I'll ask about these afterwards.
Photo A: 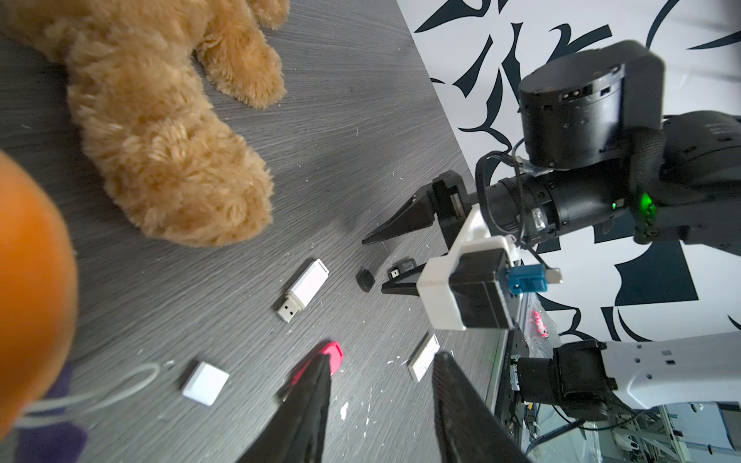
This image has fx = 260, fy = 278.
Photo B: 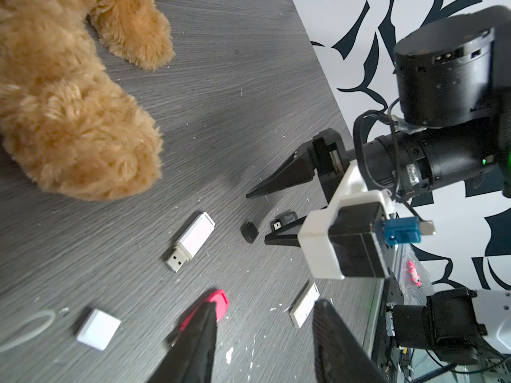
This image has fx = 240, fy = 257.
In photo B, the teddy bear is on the left.
